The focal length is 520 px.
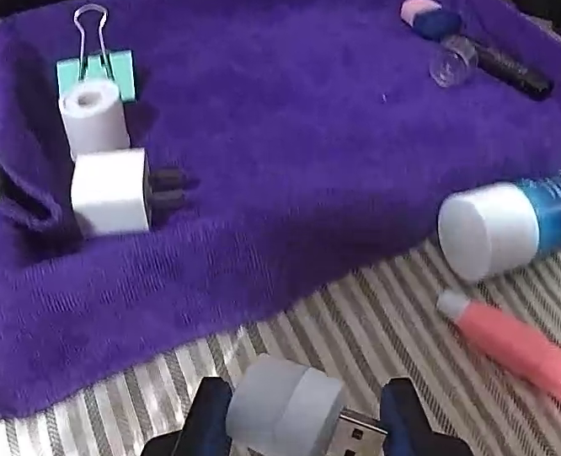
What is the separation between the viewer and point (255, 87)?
275 mm

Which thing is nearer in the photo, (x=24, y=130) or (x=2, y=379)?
(x=2, y=379)

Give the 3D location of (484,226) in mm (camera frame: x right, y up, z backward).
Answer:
(76, 1, -183)

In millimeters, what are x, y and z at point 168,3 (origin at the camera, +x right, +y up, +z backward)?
(-70, 141, -297)

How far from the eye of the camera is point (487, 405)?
168mm

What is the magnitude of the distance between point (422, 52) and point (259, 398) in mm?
279

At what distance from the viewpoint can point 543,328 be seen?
0.625 feet

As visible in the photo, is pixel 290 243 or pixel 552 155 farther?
pixel 552 155

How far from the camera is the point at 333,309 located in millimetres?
192

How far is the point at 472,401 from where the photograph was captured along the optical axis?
6.63 inches

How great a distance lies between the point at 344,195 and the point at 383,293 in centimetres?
4.5

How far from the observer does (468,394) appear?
17.1cm

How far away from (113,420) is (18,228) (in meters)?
0.072

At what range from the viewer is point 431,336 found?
186mm

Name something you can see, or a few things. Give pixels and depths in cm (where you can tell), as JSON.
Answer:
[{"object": "teal binder clip", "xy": [98, 67], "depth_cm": 25.2}, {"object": "small clear cap", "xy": [452, 64]}, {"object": "white charger plug", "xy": [112, 201], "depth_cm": 18.6}, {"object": "small grey USB plug light", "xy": [292, 414], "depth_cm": 10.3}, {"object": "pink tube", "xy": [531, 359], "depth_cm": 17.0}, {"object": "purple towel", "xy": [297, 147], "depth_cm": 24.4}]

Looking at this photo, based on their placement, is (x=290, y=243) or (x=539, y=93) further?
(x=539, y=93)

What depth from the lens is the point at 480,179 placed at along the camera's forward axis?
7.89 inches

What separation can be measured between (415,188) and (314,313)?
60 millimetres
